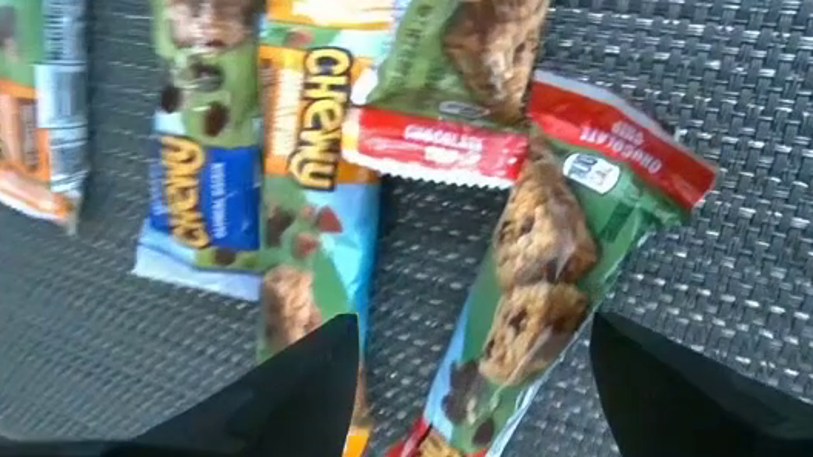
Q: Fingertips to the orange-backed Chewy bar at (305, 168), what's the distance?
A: about 5 cm
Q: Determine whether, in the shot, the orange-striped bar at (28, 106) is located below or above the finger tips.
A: above
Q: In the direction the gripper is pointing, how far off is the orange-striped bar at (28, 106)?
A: about 5 cm
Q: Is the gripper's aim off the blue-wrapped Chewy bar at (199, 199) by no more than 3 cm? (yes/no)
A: no
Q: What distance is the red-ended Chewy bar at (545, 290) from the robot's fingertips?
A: about 2 cm
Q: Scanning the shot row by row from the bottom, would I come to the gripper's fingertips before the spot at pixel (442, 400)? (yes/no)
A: no
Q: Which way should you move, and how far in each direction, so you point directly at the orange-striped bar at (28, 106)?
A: left: 13 cm, up: 4 cm
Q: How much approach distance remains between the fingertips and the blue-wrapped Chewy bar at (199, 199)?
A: about 3 cm
